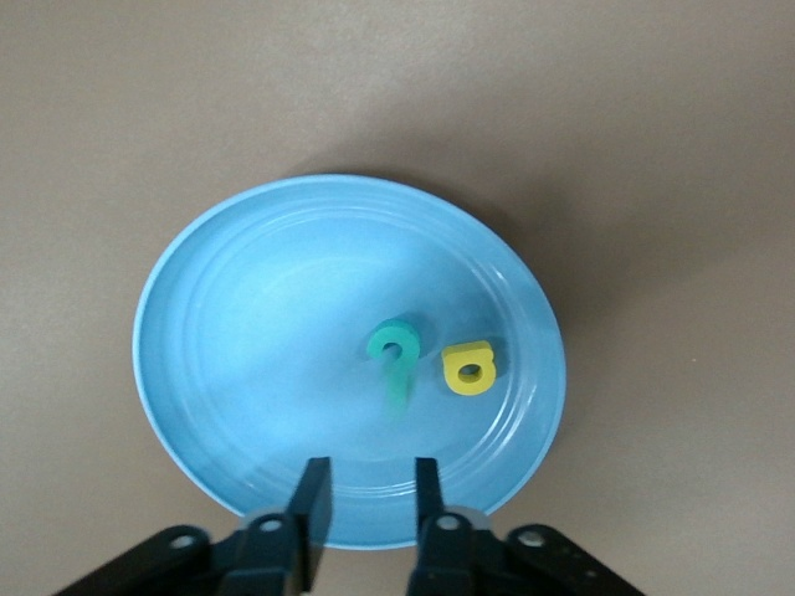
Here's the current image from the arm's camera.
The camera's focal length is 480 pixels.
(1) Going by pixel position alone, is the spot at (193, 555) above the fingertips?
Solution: no
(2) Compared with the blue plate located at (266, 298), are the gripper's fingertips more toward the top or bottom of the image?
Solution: bottom
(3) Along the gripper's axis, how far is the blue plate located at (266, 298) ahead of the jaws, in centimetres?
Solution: ~6.9 centimetres
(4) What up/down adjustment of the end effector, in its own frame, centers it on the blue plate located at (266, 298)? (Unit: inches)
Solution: 2.3 inches up
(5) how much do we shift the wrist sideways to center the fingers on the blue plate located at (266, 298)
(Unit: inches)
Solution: 2.1 inches to the left
